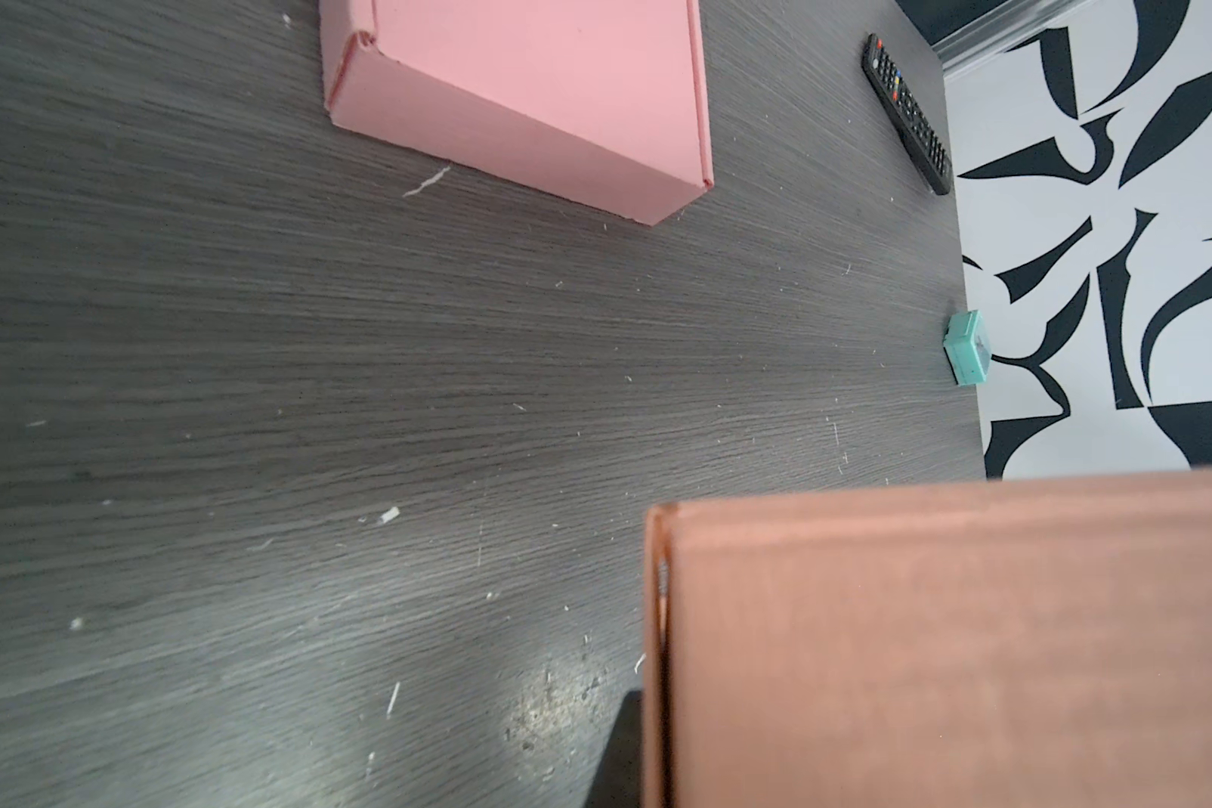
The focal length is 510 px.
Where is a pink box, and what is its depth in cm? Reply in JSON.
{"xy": [553, 92], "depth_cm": 18.6}
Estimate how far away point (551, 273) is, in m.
0.227
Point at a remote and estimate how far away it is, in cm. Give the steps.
Pixel: (921, 143)
Edge pixels: (865, 45), (949, 191)
Span in pixels = sqrt((949 - 865)^2 + (191 - 45)^2) = 168 px
Actual span: about 17.6 cm
Depth = focal length * actual span / span in pixels = 510 * 17.6 / 168 = 53.4 cm
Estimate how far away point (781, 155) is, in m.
0.369
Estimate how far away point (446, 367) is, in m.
0.192
